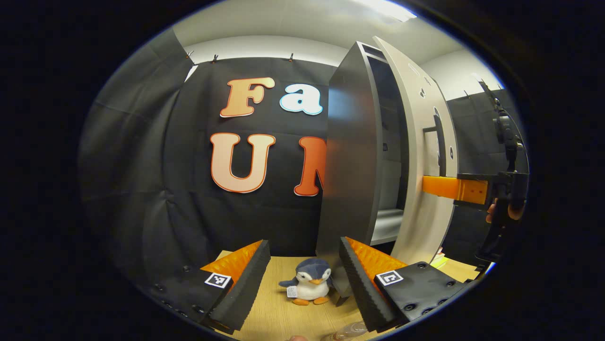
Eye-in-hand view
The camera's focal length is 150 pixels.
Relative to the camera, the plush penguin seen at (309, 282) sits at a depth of 302 millimeters.
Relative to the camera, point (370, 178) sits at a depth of 265 millimeters.
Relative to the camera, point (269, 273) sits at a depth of 494 millimeters.
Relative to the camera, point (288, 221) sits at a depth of 668 millimeters.
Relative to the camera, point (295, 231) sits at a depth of 671 millimeters.
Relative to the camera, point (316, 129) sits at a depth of 722 millimeters.
